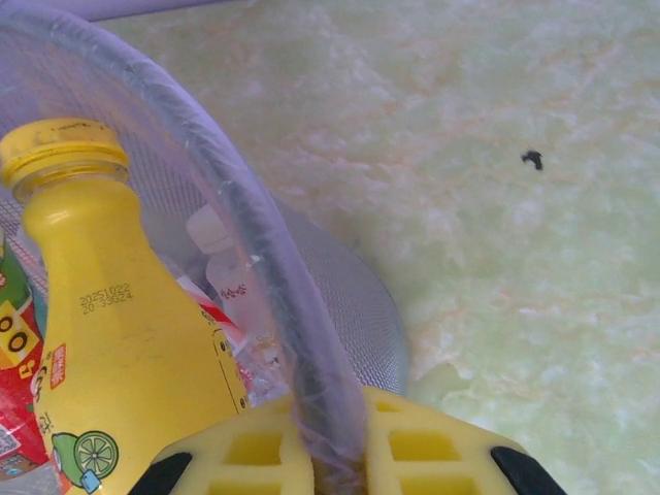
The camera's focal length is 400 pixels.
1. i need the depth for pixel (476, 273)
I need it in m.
0.364 metres
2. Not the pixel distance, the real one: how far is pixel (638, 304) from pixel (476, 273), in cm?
13.5 centimetres
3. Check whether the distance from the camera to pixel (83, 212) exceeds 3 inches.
Yes
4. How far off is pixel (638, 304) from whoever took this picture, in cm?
33.9 centimetres
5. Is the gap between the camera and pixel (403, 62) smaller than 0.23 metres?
No
